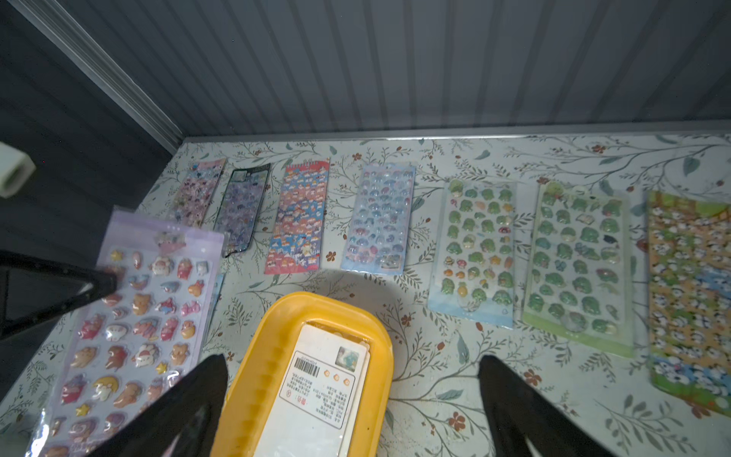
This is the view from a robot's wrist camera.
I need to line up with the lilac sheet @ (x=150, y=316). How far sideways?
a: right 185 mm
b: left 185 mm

b

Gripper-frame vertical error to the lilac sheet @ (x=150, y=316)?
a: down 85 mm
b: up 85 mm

a

